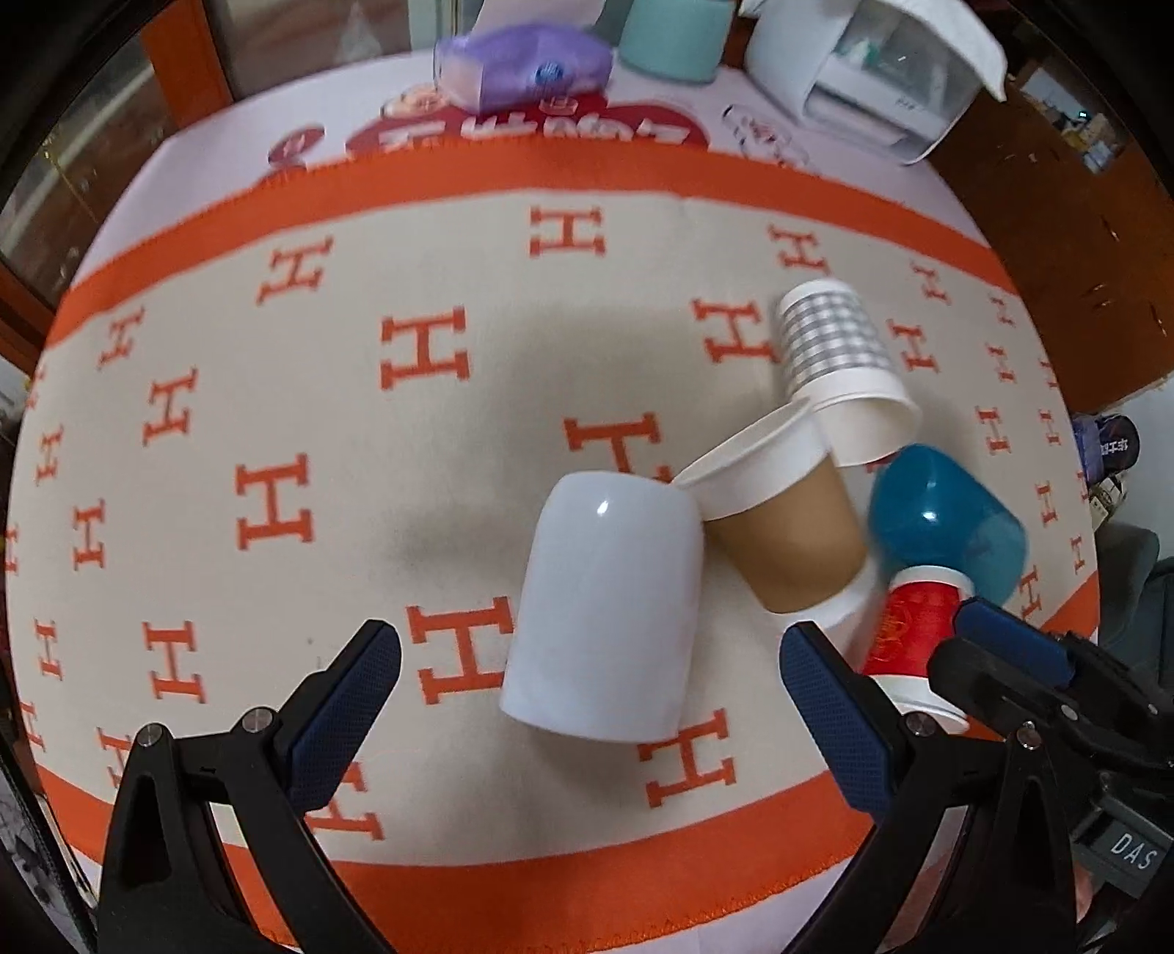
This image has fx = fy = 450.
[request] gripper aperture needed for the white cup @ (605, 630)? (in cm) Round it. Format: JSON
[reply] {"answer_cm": 6}
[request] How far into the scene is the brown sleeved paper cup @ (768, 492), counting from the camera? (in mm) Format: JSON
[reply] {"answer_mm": 151}
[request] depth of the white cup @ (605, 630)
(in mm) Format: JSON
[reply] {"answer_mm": 142}
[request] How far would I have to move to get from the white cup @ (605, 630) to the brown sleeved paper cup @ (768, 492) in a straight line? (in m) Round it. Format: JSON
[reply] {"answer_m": 0.07}
